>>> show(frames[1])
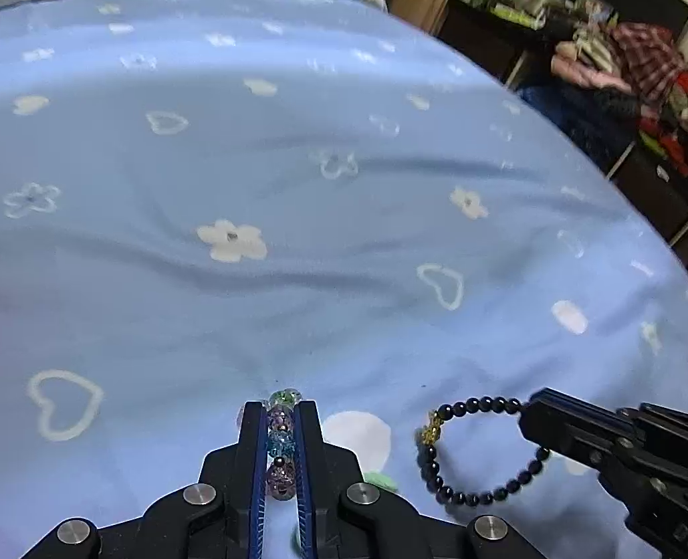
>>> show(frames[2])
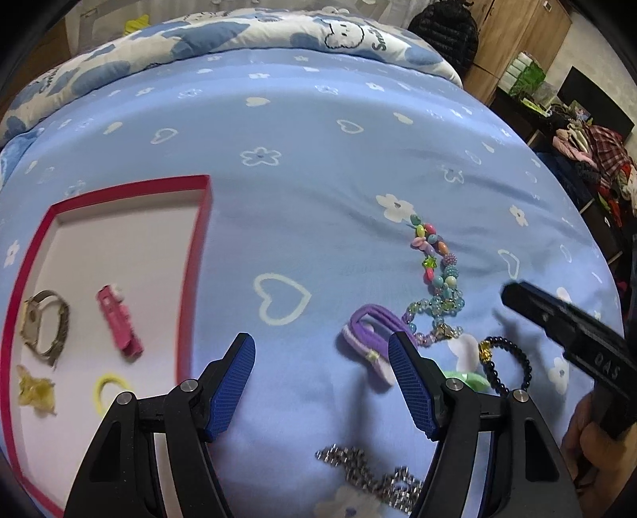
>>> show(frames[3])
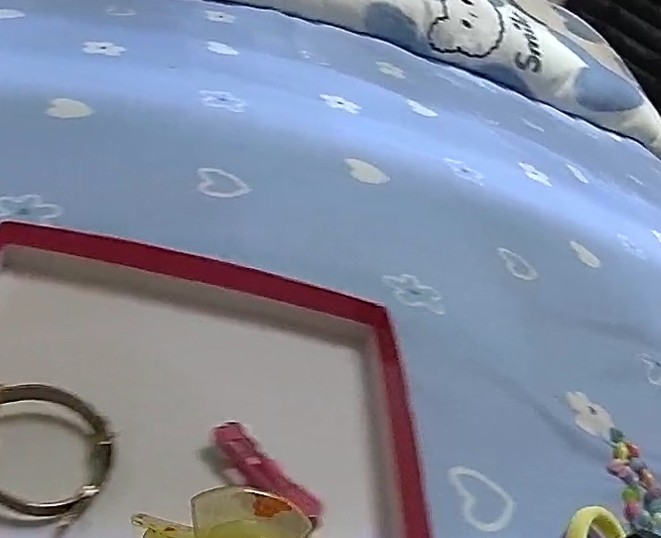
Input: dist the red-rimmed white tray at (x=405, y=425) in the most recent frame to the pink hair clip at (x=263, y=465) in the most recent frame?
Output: 6.9 cm
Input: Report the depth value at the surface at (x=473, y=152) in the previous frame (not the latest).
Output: 35.3 cm
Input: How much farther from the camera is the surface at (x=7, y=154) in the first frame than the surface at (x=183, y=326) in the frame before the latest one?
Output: 10.5 cm
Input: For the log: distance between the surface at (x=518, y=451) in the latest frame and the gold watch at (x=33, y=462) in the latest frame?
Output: 25.2 cm
